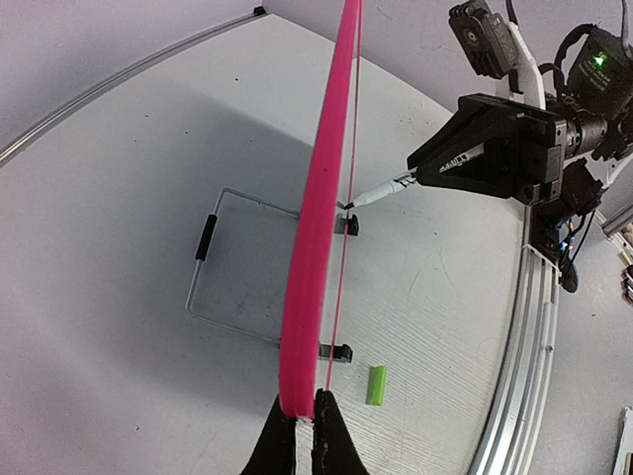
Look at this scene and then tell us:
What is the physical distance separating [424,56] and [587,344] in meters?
0.656

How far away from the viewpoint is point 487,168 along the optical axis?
22.1 centimetres

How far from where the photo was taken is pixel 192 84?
0.488 metres

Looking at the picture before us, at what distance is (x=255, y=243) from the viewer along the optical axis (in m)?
0.373

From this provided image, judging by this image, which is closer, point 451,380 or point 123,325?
point 123,325

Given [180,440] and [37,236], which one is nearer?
[180,440]

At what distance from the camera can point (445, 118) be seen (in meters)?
0.635

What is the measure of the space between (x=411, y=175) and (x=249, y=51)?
0.509 m

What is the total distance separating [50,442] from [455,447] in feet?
1.377

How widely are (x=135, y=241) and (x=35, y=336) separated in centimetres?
15.2

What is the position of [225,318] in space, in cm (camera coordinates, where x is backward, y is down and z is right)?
(-32.1, 8.6, -8.3)

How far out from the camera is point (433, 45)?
604 millimetres

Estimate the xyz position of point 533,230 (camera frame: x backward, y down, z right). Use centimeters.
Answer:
(-50.9, -0.3, 40.2)

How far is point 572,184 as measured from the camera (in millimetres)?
449

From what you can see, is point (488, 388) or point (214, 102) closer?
point (488, 388)

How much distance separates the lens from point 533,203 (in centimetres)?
20.7

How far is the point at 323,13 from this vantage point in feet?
2.218
